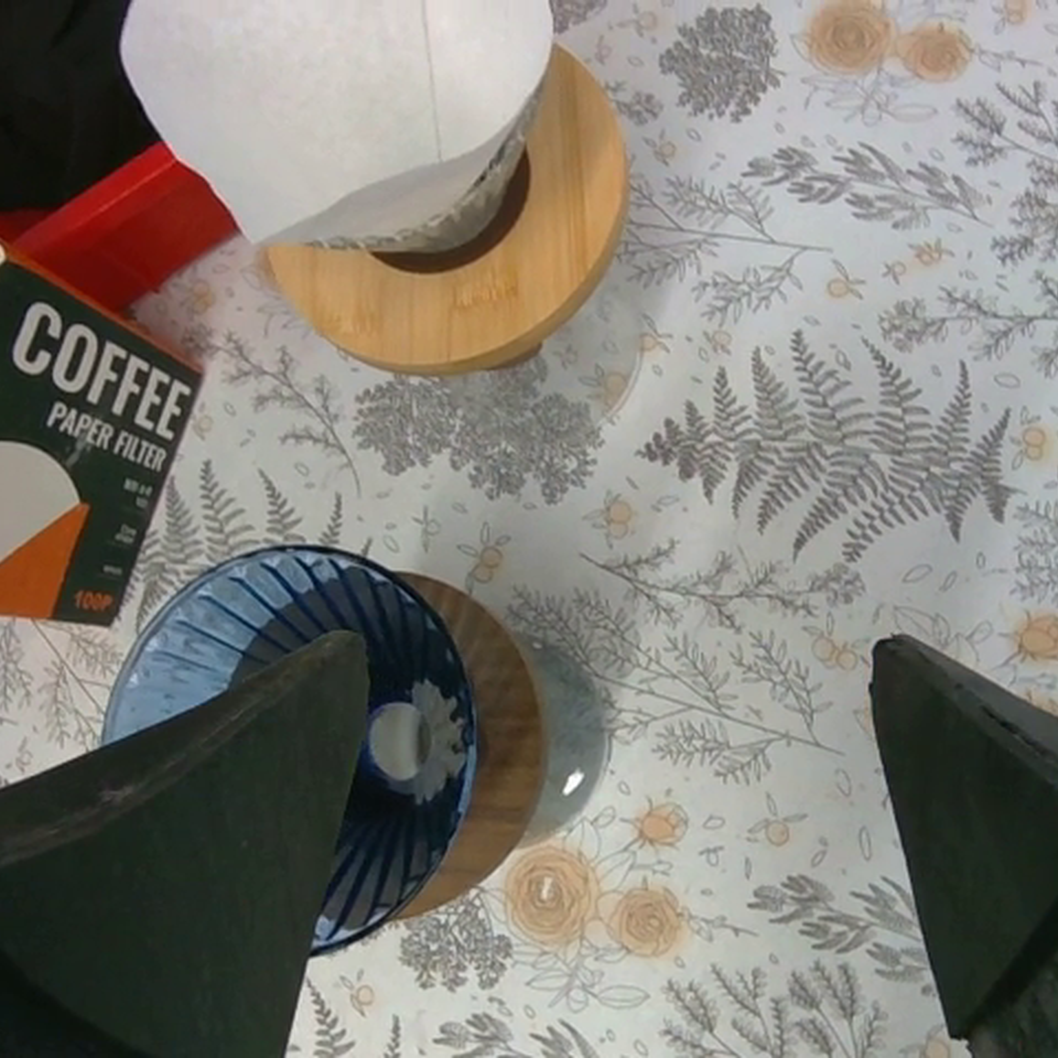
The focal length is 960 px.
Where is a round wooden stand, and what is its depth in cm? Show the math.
Location: (435, 314)
Edges: (337, 345), (623, 145)
Span in pixels = sqrt((623 - 337)**2 + (345 - 145)**2) = 349 px
Physical span ~ 10.7 cm
Depth = focal length * physical span / span in pixels = 960 * 10.7 / 349 = 29.4 cm
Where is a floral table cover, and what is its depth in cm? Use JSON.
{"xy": [1043, 369], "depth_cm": 40.2}
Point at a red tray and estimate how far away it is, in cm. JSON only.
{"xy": [148, 219], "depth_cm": 42.7}
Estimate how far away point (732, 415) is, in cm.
42.1
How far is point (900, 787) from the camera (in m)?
0.133
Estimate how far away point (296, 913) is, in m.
0.118
